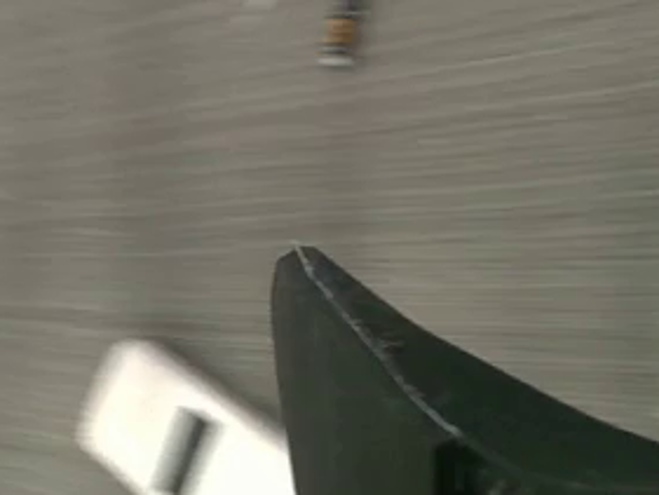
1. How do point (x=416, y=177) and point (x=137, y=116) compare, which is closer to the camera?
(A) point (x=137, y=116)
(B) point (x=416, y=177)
(B) point (x=416, y=177)
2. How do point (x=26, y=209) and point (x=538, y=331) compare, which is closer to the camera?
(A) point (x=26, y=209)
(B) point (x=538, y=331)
(B) point (x=538, y=331)
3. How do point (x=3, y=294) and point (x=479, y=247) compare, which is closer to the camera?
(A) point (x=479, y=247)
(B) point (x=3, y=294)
(A) point (x=479, y=247)
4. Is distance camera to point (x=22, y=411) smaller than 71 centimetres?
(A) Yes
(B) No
(A) Yes
